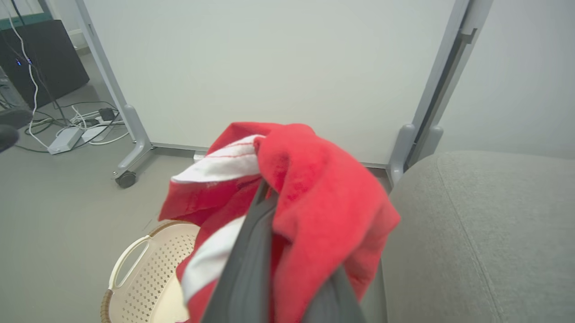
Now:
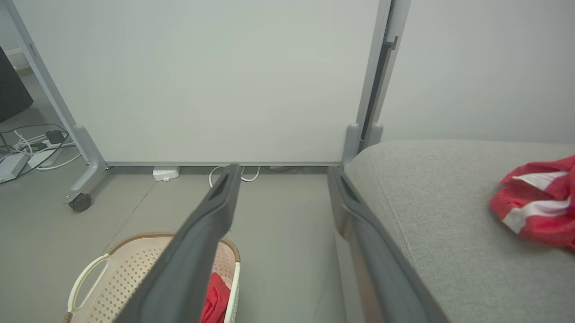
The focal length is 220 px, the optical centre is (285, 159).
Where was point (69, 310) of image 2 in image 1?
[110, 288]
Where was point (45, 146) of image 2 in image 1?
[97, 122]
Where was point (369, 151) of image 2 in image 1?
[436, 160]
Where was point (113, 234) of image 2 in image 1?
[153, 214]
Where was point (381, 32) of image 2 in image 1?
[457, 23]
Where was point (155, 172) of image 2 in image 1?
[196, 156]
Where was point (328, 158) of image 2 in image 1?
[373, 160]
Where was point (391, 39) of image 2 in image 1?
[468, 31]
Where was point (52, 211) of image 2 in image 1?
[100, 184]
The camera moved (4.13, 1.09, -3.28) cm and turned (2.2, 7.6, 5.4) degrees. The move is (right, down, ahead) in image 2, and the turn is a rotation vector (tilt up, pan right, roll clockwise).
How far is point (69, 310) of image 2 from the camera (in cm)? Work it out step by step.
Same point in image 1: (110, 288)
Lens distortion: too large to triangulate
Estimated depth ~ 35.6 cm
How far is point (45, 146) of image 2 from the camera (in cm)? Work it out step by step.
Same point in image 1: (97, 122)
Lens distortion: too large to triangulate
Estimated depth ~ 102.1 cm
